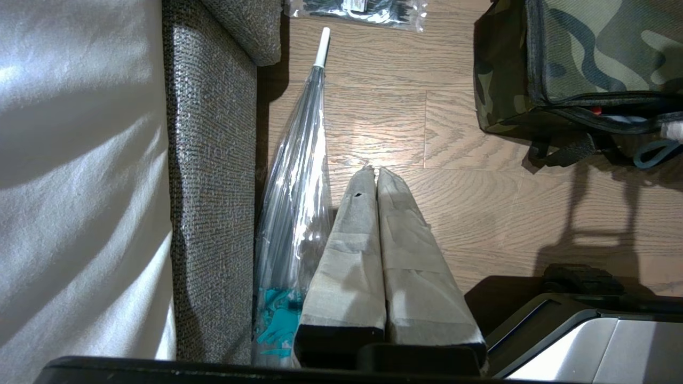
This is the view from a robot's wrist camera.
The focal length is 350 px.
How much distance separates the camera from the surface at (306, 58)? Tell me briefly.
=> The surface at (306, 58) is at a depth of 0.590 meters.
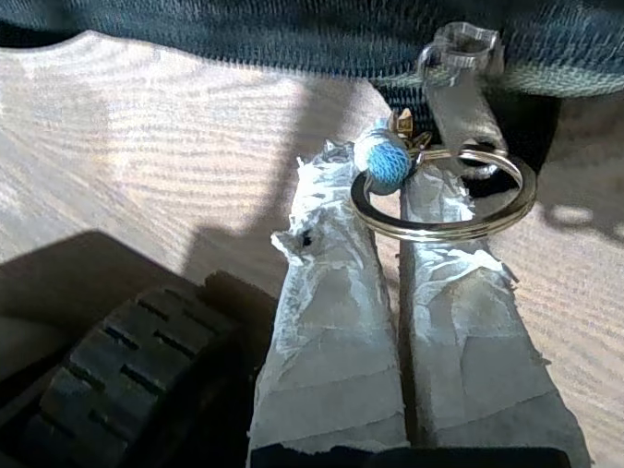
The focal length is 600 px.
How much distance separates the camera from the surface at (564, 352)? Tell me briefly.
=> The surface at (564, 352) is at a depth of 0.292 meters.
